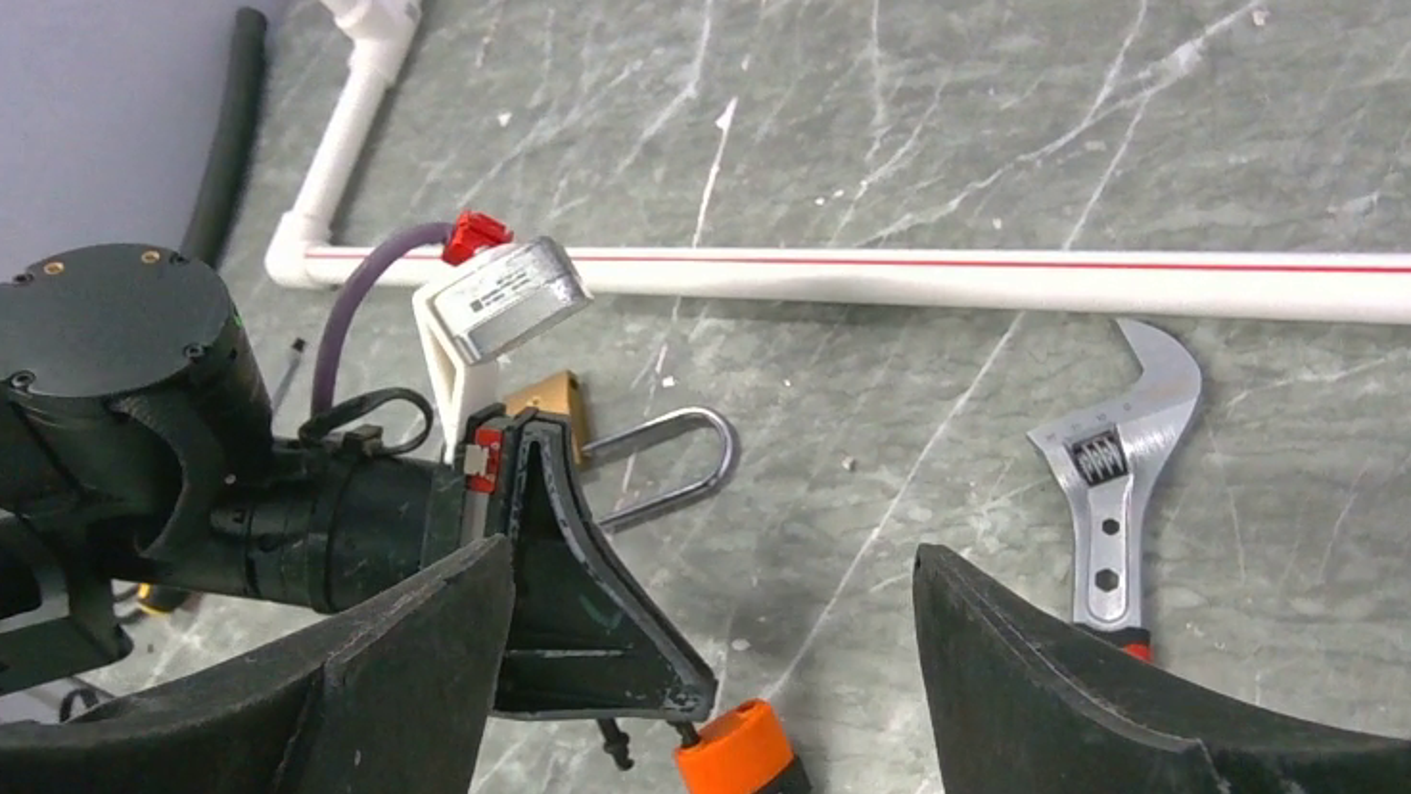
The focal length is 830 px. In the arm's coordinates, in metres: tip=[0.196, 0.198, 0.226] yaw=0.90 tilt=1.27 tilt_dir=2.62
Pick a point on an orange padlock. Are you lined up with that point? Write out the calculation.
Orange padlock: pixel (739, 766)
Spot straight below the gripper: (971, 678)
Gap right in the picture ≈ -0.081 m
Gap up in the picture ≈ -0.032 m
Picture right, in the arm's axes = (cos(yaw), sin(yaw)) = (cos(0.90), sin(0.90)) = (0.622, 0.783)
Picture up, in the arm's axes = (-sin(yaw), cos(yaw)) = (-0.783, 0.622)
Move = gap right · picture right + gap up · picture up = -0.081 · (0.622, 0.783) + (-0.032) · (-0.783, 0.622) = (-0.025, -0.083) m
Target = tip + move = (0.196, 0.198) + (-0.025, -0.083) = (0.171, 0.115) m
Length of the move = √((-0.025)² + (-0.083)²) = 0.087 m
Lined up (within 0.02 m)? 0.087 ≥ 0.02, so no
